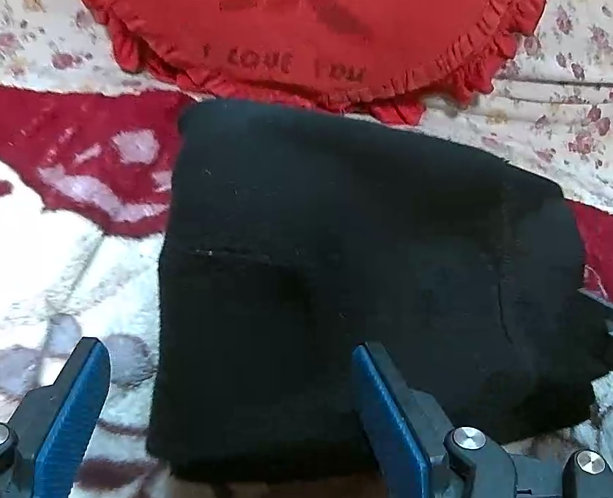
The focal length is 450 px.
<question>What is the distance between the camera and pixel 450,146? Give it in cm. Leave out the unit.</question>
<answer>20.0</answer>
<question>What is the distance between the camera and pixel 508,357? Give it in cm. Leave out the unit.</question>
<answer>16.1</answer>
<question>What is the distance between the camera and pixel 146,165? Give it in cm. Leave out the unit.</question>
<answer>23.9</answer>
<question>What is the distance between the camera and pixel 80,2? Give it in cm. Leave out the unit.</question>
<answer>36.6</answer>
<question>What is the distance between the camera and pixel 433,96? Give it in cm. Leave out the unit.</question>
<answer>43.3</answer>
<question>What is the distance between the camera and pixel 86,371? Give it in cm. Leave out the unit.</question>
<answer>9.6</answer>
